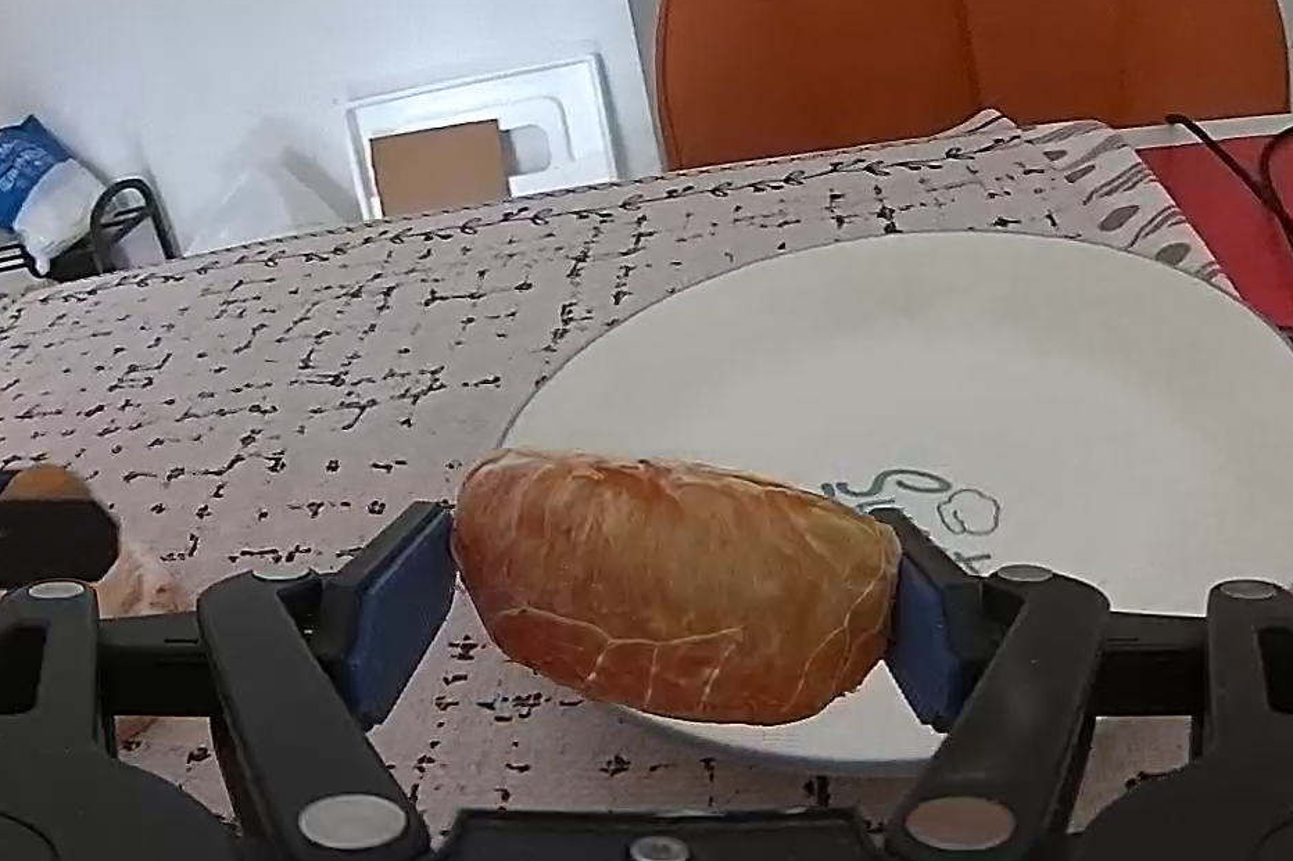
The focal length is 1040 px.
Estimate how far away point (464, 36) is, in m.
1.745
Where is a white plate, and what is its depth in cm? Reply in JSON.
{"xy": [1048, 375], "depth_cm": 28.4}
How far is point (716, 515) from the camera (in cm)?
11.8
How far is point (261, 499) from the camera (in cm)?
32.7
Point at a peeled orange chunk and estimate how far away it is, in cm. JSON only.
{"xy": [680, 603], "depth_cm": 11.3}
